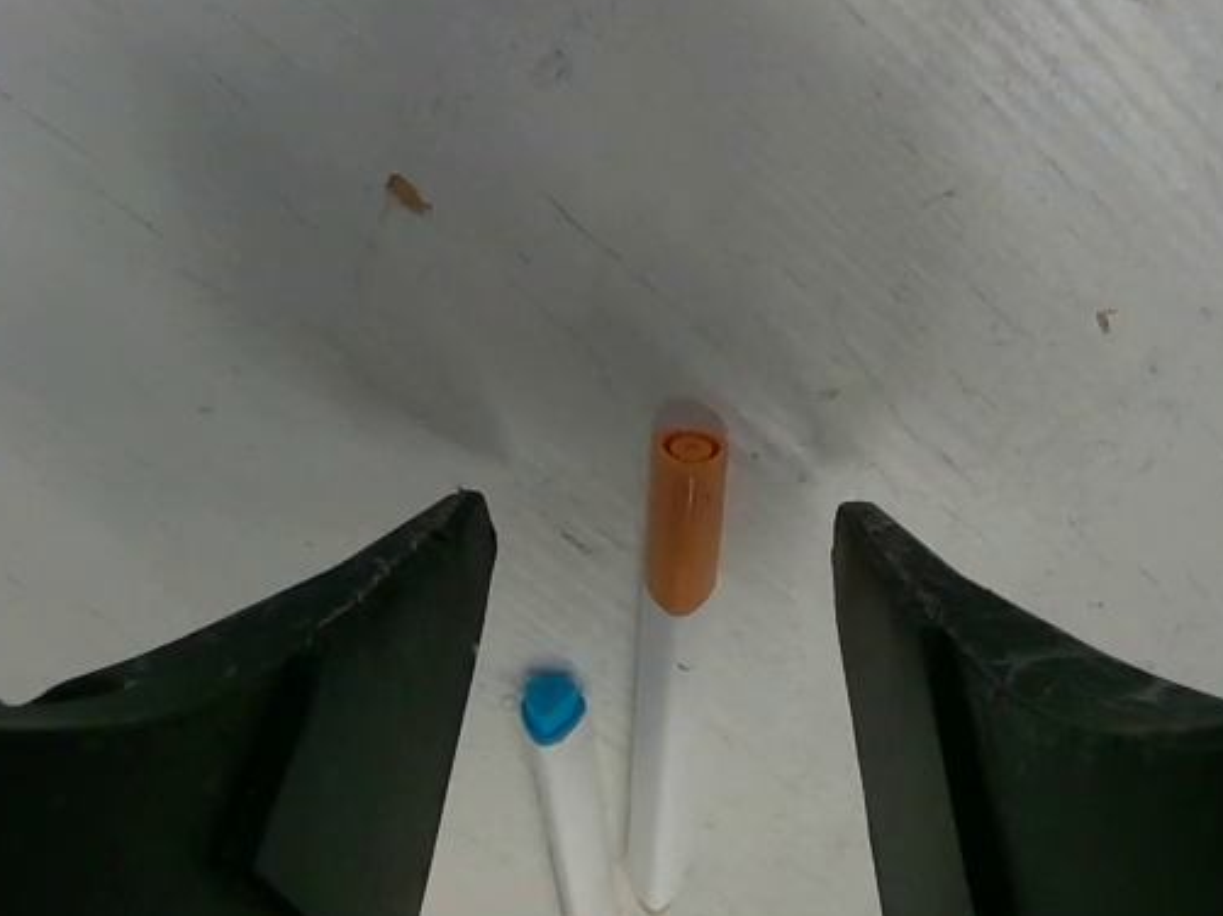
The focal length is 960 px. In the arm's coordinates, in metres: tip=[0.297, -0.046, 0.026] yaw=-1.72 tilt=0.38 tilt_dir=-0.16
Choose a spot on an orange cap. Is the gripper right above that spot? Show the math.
Orange cap: pixel (688, 522)
Where the gripper would land: (658, 490)
Gap right in the picture ≈ 0.005 m
Gap up in the picture ≈ -0.005 m
Picture right, in the arm's axes = (cos(yaw), sin(yaw)) = (cos(-1.72), sin(-1.72)) = (-0.149, -0.989)
Picture up, in the arm's axes = (-sin(yaw), cos(yaw)) = (0.989, -0.149)
Move = gap right × picture right + gap up × picture up = 0.005 × (-0.149, -0.989) + (-0.005) × (0.989, -0.149) = (-0.006, -0.004) m
Goal = tip + move = (0.297, -0.046) + (-0.006, -0.004) = (0.291, -0.050) m
Distance to move = √((-0.006)² + (-0.004)²) = 0.007 m
Lined up (within 0.02 m)? 0.007 < 0.02, so yes
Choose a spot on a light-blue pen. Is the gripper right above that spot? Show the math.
Light-blue pen: pixel (566, 829)
Where the gripper would land: (658, 490)
Gap right in the picture ≈ -0.021 m
Gap up in the picture ≈ -0.086 m
Picture right, in the arm's axes = (cos(yaw), sin(yaw)) = (cos(-1.72), sin(-1.72)) = (-0.149, -0.989)
Picture up, in the arm's axes = (-sin(yaw), cos(yaw)) = (0.989, -0.149)
Move = gap right × picture right + gap up × picture up = -0.021 × (-0.149, -0.989) + (-0.086) × (0.989, -0.149) = (-0.082, 0.034) m
Goal = tip + move = (0.297, -0.046) + (-0.082, 0.034) = (0.215, -0.012) m
Distance to move = √((-0.082)² + 0.034²) = 0.089 m
Lined up (within 0.02 m)? 0.089 ≥ 0.02, so no
